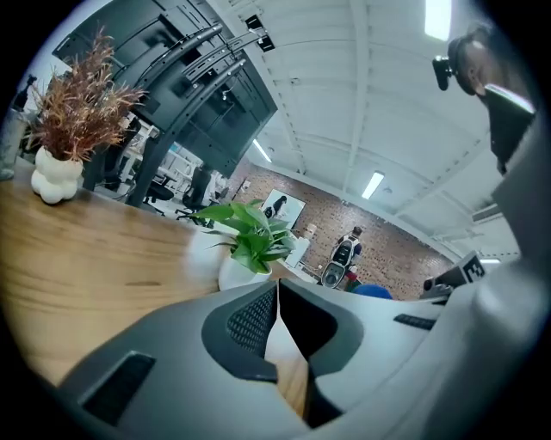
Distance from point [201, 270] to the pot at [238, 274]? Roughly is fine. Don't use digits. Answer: eleven centimetres
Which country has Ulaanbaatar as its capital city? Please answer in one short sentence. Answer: Ulaanbaatar is the capital city of Mongolia.
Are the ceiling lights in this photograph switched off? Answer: No, they are lit.
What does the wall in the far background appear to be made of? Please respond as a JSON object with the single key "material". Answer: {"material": "brick"}
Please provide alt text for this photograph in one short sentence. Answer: A fisheye view past a gripper's jaws shows potted plants on a wooden surface in a bright indoor workspace.
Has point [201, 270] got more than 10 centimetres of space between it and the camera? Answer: yes
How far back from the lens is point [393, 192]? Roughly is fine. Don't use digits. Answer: two hundred fifty centimetres
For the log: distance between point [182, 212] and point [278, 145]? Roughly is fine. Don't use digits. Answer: three hundred eight centimetres
